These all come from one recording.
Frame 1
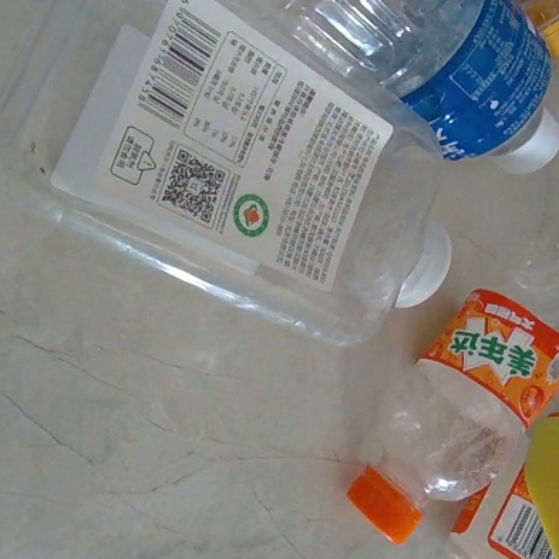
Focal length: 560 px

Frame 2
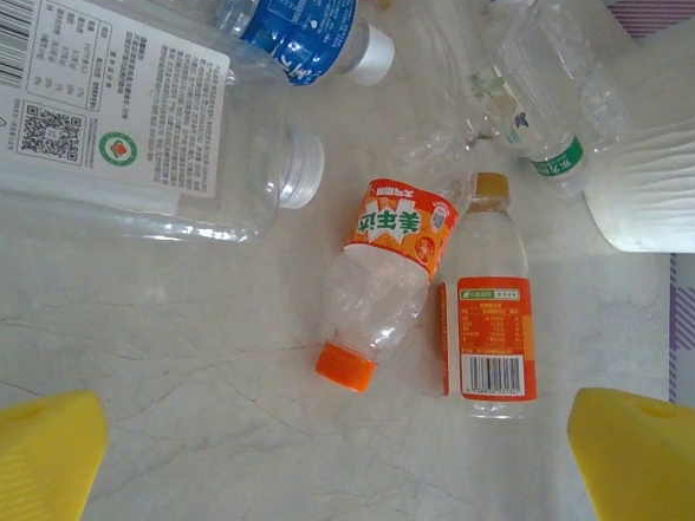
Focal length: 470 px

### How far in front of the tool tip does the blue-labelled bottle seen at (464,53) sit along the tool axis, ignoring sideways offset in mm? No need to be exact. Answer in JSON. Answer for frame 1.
{"result_mm": 129}

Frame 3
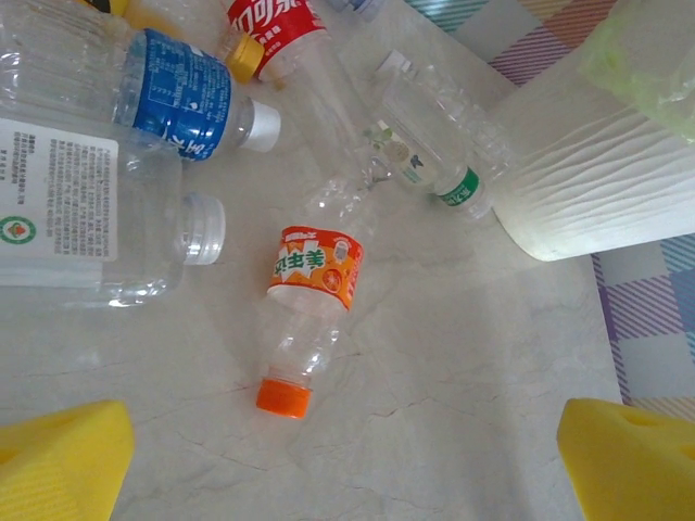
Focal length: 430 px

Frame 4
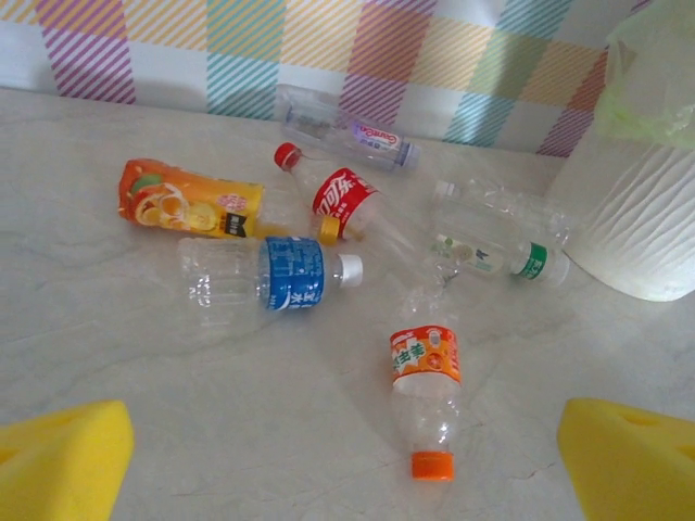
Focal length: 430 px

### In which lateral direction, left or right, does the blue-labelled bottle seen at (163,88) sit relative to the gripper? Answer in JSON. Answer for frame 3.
{"result": "left"}

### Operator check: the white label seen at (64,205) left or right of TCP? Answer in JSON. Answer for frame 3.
{"result": "left"}

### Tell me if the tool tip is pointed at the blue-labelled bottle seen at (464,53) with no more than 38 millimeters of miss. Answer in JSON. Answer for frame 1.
{"result": false}

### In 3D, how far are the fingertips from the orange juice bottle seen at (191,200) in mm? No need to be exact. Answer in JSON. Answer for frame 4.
{"result_mm": 333}

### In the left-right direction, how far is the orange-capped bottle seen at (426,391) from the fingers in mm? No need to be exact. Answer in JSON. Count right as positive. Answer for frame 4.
{"right_mm": 64}

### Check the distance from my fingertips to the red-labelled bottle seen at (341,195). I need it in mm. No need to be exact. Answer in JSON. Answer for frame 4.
{"result_mm": 354}

